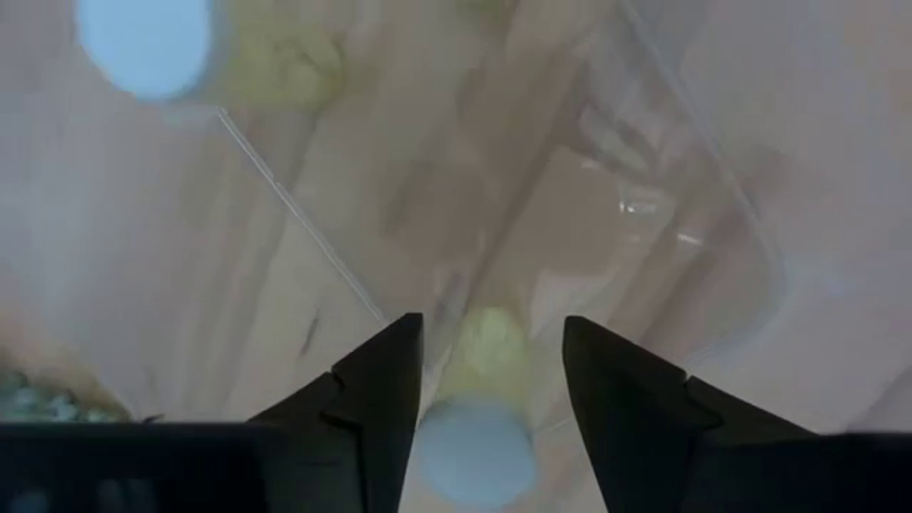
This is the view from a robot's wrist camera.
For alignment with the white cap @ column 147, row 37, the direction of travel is left.
